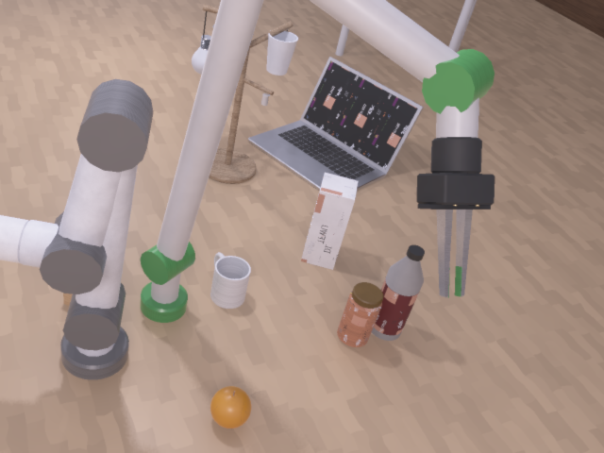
depth from camera for point column 33, row 263
[A] 0.13 meters
[B] 0.46 meters
[C] 0.86 meters
[D] 0.24 meters
=> [C]
Can you tell me whether point column 148, row 21 or the cup located at column 280, row 52 is closer to the camera?
[A] the cup located at column 280, row 52
[B] point column 148, row 21
=> [A]
Guess how far point column 427, row 117 is from the lens.
[A] 2.07 meters
[B] 0.44 meters
[C] 0.95 meters
[D] 0.20 meters
=> [A]
Is the bottle located at column 399, row 294 nearer to the camera than point column 44, row 173, or the other way round?
[A] point column 44, row 173
[B] the bottle located at column 399, row 294
=> [B]
depth check: point column 4, row 246 vs point column 229, row 296, which is farther
[A] point column 4, row 246
[B] point column 229, row 296
=> [B]
Give the depth of the box located at column 329, row 220 relative to the camera.
[A] 0.80 meters
[B] 1.29 meters
[C] 0.50 meters
[D] 2.08 meters
=> [B]
What distance separates point column 369, row 327 from the camera?
[A] 6.88 meters
[B] 3.81 meters
[C] 2.11 meters
[D] 1.17 meters
=> [D]
